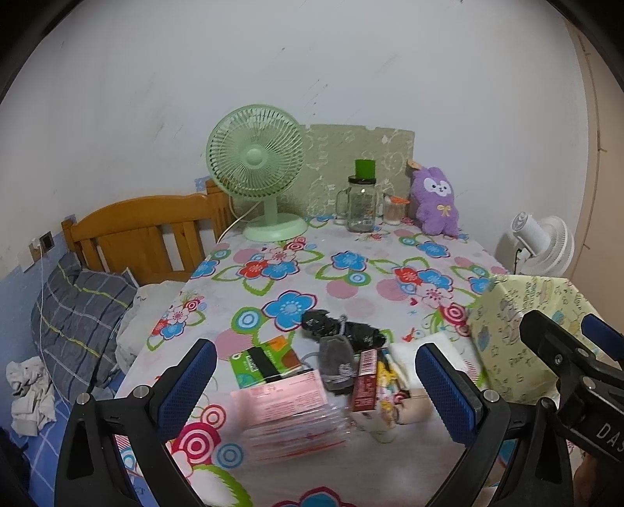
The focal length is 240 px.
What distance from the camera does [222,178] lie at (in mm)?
470

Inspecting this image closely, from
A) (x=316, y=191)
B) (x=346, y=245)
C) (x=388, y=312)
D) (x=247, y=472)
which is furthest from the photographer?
(x=316, y=191)

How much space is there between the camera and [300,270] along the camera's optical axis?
45.7 centimetres

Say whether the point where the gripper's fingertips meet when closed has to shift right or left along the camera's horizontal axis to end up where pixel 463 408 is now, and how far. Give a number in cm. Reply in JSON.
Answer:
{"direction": "right", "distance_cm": 5.1}

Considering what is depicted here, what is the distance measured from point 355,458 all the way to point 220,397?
15.7cm

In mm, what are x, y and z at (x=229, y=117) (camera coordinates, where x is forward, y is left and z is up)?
(393, 175, 316)

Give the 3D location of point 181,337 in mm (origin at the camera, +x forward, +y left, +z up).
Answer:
(305, 195, -96)

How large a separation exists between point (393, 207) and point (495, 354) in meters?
0.51

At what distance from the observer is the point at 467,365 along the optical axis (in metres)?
0.25

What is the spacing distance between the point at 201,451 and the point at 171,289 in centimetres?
47.3

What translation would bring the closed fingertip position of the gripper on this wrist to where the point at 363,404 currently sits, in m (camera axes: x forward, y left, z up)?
(0.047, -0.041, -0.075)

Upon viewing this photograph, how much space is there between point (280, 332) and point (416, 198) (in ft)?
1.79

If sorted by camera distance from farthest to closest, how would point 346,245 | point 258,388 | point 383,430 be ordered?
point 346,245 > point 258,388 > point 383,430

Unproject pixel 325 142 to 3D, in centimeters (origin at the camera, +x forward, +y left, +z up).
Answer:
(62.4, -3.0, 37.6)

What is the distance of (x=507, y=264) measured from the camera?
0.82 meters

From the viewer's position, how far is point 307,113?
0.58 meters

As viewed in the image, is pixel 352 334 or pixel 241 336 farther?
pixel 241 336

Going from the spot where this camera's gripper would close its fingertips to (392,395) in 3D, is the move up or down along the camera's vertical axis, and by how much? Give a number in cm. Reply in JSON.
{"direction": "down", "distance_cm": 8.6}

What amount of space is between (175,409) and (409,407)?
0.677 ft

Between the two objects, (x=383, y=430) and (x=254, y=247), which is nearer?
(x=383, y=430)

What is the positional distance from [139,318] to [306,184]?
1.940 ft

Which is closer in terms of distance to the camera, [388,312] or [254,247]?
[388,312]

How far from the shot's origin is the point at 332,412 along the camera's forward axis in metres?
0.20

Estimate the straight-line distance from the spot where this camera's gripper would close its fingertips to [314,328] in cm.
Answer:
15.1

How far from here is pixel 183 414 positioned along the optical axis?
0.223 ft

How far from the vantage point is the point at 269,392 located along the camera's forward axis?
8.61 inches

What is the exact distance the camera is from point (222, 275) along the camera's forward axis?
45.0 cm
